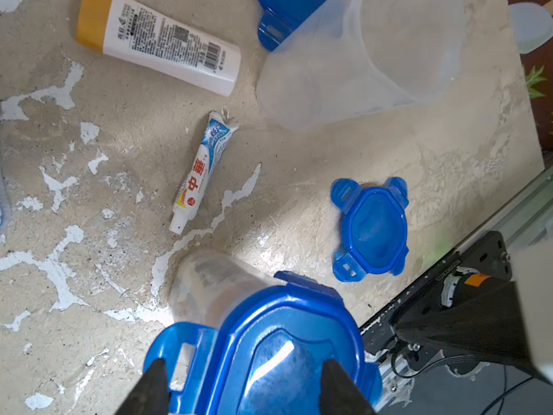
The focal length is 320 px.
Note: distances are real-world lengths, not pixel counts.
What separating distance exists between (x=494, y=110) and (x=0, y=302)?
566 mm

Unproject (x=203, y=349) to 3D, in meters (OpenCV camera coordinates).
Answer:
(-0.031, 0.054, 0.129)

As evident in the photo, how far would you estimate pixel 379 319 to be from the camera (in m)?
0.372

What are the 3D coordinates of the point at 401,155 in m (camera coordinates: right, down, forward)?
(0.139, -0.055, 0.374)

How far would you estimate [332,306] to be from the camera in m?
0.155

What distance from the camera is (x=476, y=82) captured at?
42.7cm

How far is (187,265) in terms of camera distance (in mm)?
249

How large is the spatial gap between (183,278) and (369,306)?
219 mm

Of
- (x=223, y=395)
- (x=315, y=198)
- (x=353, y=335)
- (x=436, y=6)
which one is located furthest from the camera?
(x=315, y=198)

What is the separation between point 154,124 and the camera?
0.812 ft

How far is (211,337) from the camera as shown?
0.131 metres

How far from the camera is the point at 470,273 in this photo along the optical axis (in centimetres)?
40.1

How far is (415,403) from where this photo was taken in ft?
1.307

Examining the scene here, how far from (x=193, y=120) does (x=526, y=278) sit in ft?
0.778

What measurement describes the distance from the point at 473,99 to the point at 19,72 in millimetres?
483

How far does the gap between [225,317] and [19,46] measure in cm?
22.7

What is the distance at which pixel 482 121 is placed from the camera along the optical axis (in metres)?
0.436

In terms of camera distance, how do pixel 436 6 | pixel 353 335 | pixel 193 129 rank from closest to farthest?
pixel 353 335, pixel 436 6, pixel 193 129

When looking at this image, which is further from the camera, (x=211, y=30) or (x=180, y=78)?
(x=211, y=30)

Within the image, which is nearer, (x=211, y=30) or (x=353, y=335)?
(x=353, y=335)

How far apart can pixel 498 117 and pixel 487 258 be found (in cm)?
17.5

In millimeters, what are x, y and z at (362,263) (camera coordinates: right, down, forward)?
(85, 53, 336)

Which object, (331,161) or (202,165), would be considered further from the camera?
(331,161)
